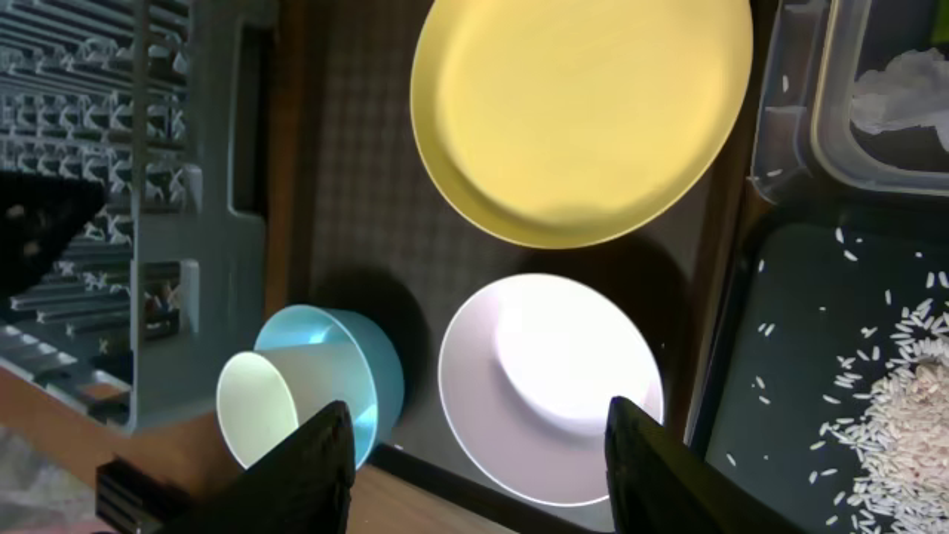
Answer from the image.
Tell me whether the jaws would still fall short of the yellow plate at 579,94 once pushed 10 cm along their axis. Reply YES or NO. YES
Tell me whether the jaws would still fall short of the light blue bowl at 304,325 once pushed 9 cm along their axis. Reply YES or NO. YES
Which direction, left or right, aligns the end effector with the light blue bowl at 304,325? Left
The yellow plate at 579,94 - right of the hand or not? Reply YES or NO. YES
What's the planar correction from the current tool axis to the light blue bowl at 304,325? Left: 11.7 cm, down: 10.7 cm
